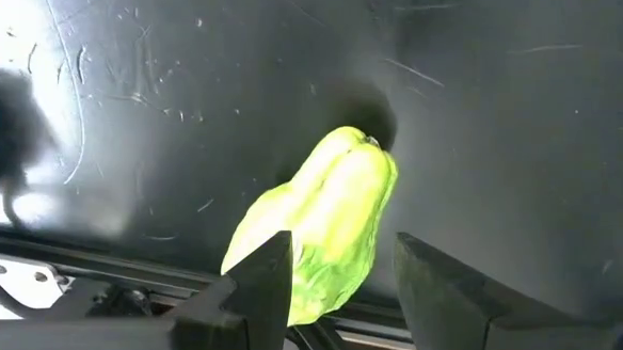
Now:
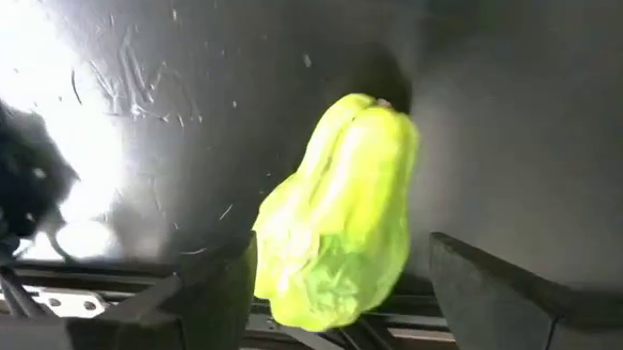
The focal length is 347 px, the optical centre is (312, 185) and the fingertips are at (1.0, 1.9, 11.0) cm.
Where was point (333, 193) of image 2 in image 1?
[321, 210]
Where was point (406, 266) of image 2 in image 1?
[366, 279]
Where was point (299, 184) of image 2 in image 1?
[290, 196]
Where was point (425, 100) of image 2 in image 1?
[403, 141]
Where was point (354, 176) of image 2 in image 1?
[342, 199]
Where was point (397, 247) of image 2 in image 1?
[363, 262]
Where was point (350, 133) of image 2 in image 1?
[344, 163]
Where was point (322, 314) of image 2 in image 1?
[292, 312]
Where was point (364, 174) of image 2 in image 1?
[351, 199]
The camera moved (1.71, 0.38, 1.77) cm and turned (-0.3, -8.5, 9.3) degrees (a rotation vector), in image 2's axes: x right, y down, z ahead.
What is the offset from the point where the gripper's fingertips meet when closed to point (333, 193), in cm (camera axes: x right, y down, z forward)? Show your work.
In image 1: (321, 210)
Lens distortion: small
With the camera's turn undone = (321, 210) rotated by (0.3, 8.5, -9.3) degrees = (377, 203)
Parallax in x = 377 - 333 = 44 px
Pixels from centre = 377 - 312 = 65 px
Depth = (focal length * move right - pixels from centre * move ahead) / parallax = (347 * 1.71 - 65 * 1.77) / 44 = (593.37 - 115.05) / 44 = 478.32 / 44 = 10.9 cm
Right of the camera = (x - centre x) * depth / focal length = (333 - 312) * 10.9 / 347 = 0.7 cm
Down from the camera = (y - centre y) * depth / focal length = (193 - 185) * 10.9 / 347 = 0.3 cm
Offset = (right, down, depth) - fingertips = (0.7, 0.3, 10.9) - (1.0, 1.9, 11.0) = (-0.3, -1.6, -0.1) cm
Is that point where the fingertips would close? maybe
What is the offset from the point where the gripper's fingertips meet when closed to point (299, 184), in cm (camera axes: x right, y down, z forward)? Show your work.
In image 1: (290, 196)
Lens distortion: small
With the camera's turn undone = (290, 196) rotated by (0.3, 8.5, -9.3) degrees = (343, 193)
Parallax in x = 343 - 299 = 44 px
Pixels from centre = 343 - 312 = 31 px
Depth = (focal length * move right - pixels from centre * move ahead) / parallax = (347 * 1.71 - 31 * 1.77) / 44 = (593.37 - 54.87) / 44 = 538.5 / 44 = 12.2 cm
Right of the camera = (x - centre x) * depth / focal length = (299 - 312) * 12.2 / 347 = -0.5 cm
Down from the camera = (y - centre y) * depth / focal length = (184 - 185) * 12.2 / 347 = 0.0 cm
Offset = (right, down, depth) - fingertips = (-0.5, 0.0, 12.2) - (1.0, 1.9, 11.0) = (-1.5, -1.9, 1.2) cm
Is that point where the fingertips would close? no
